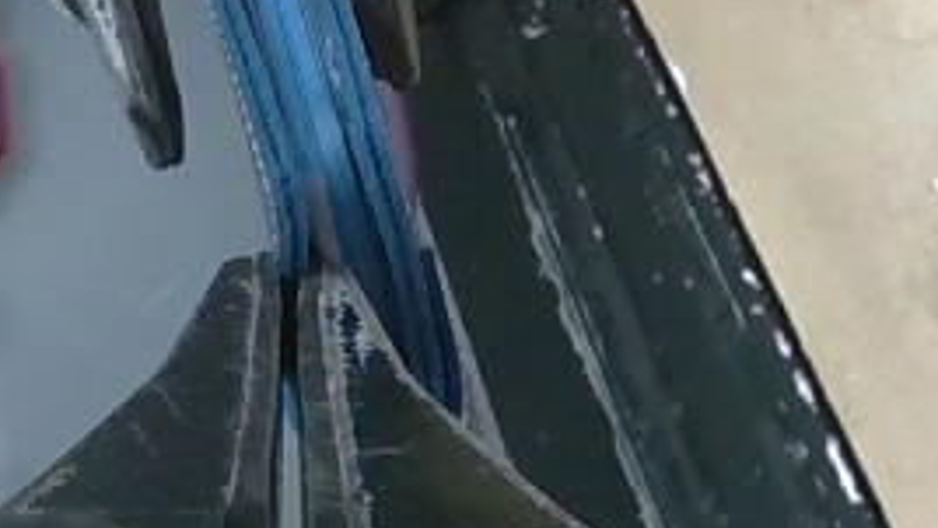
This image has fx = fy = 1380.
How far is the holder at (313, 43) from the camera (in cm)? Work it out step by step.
True size ~ 1.4 cm
Edge pixels: (252, 136), (376, 97)
Size in pixels = sqrt((376 - 252)**2 + (136 - 97)**2) = 130 px
Distance = focal length * true size / size in pixels = 1380 * 1.4 / 130 = 14.9 cm
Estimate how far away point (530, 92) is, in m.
0.468
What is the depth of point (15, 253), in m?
0.791
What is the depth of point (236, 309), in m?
0.121
